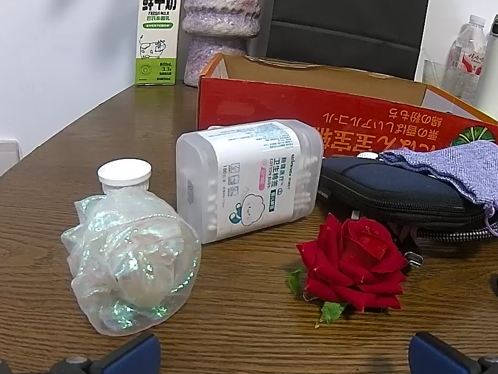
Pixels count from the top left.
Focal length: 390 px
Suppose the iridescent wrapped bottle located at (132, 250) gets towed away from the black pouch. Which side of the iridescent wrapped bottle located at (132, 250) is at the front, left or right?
Left.
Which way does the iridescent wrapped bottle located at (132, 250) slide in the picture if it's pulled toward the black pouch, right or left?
Right.
